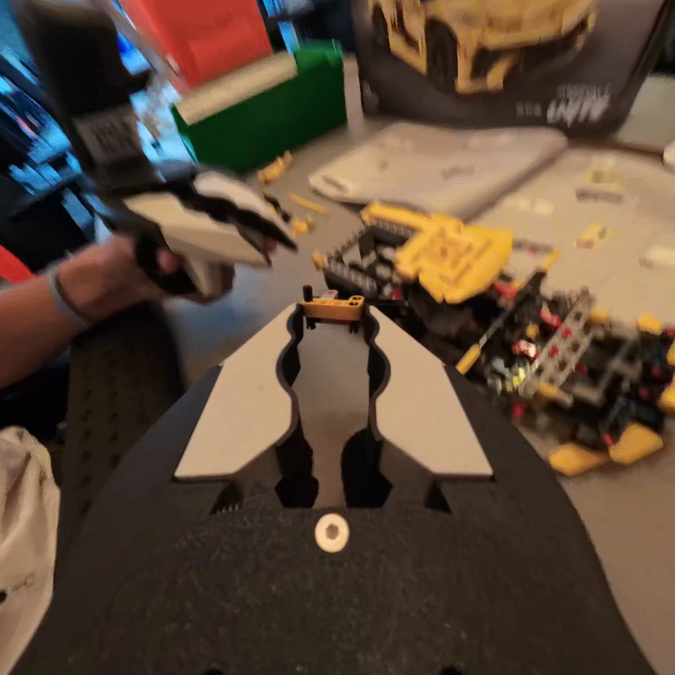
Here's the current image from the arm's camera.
Is it point (376, 178) or point (47, 118) that's closer to the camera?

It looks like point (376, 178) is nearer.

Please determine how far apart point (47, 260) and point (282, 197) are.

Estimated: 935 mm.

Check whether the distance from the camera to point (282, 197) exceeds 540 mm. Write 1 for yes and 0 for no.

0

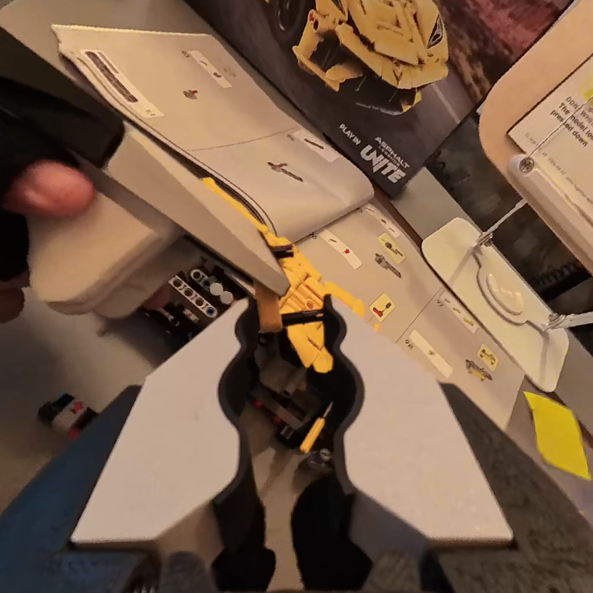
Is it point (277, 110) or point (537, 239) that's closer to the camera?

It looks like point (277, 110) is nearer.

Please determine how far apart point (432, 520) and point (333, 507) are.

Estimated: 203 mm.

Check whether the distance from the camera to point (20, 9) exceeds 600 mm. Write 1 for yes and 0 for no.

0

